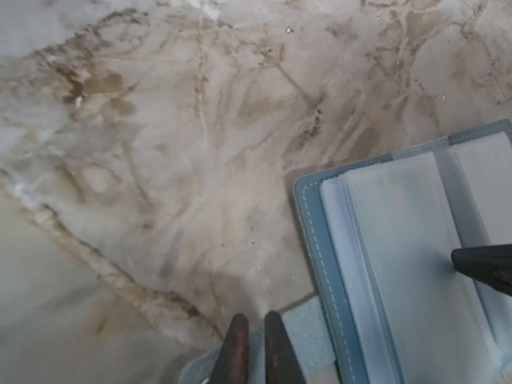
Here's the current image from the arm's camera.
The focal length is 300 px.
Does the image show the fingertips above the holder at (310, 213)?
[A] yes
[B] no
[B] no
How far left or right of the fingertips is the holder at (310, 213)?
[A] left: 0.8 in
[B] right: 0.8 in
[B] right: 0.8 in
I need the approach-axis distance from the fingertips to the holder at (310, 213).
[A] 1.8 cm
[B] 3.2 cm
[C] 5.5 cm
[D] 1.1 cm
[B] 3.2 cm
